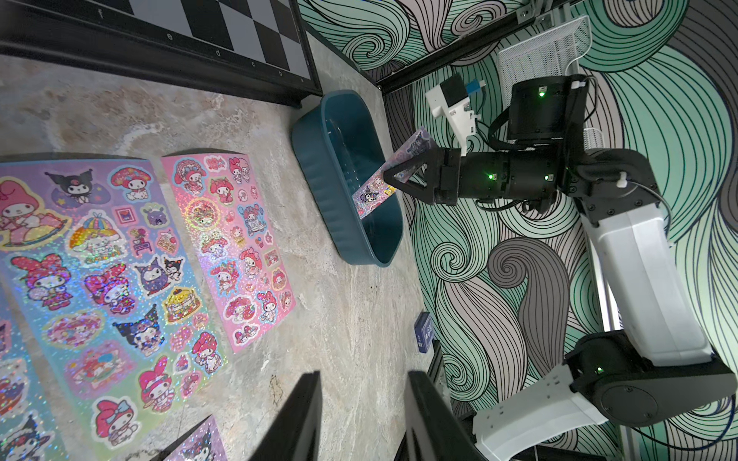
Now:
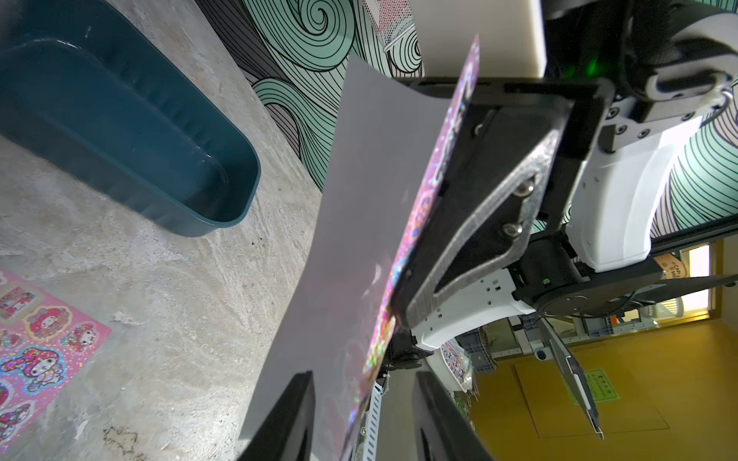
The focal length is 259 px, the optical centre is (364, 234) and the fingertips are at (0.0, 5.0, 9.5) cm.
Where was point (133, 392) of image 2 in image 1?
[290, 358]
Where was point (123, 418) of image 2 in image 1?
[281, 374]
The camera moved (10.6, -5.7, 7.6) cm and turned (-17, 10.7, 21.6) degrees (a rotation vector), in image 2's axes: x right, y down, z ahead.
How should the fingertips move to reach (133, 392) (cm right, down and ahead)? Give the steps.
Same point in image 1: (290, 358)
Lens distortion: small
Corrected for the turn = (290, 358) rotated by (17, -10.7, -21.6) degrees = (282, 304)
Parallax in x = 282 - 133 = 149 px
Pixels from centre = 282 - 364 = -82 px
Depth = (focal length * move right - pixels from centre * move ahead) / parallax = (259 * 10.6 - (-82) * 7.6) / 149 = (2745.4 - (-623.2)) / 149 = 3368.6 / 149 = 22.6 cm
Right of the camera ~ -20.2 cm
Down from the camera ~ 12.9 cm
Offset = (right, down, depth) - fingertips = (-20.2, 12.9, 22.6) - (0.0, 5.0, 9.5) = (-20.2, 7.9, 13.1) cm
Would closing now pinch that exact spot? no
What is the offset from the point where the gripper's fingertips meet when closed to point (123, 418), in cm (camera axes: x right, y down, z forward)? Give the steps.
Same point in image 1: (281, 374)
Lens distortion: small
Corrected for the turn = (281, 374) rotated by (17, -10.7, -21.6) degrees = (280, 320)
Parallax in x = 280 - 123 = 157 px
Pixels from centre = 280 - 364 = -84 px
Depth = (focal length * move right - pixels from centre * move ahead) / parallax = (259 * 10.6 - (-84) * 7.6) / 157 = (2745.4 - (-638.4)) / 157 = 3383.8 / 157 = 21.6 cm
Right of the camera ~ -20.2 cm
Down from the camera ~ 14.4 cm
Offset = (right, down, depth) - fingertips = (-20.2, 14.4, 21.6) - (0.0, 5.0, 9.5) = (-20.2, 9.4, 12.1) cm
Would closing now pinch that exact spot? no
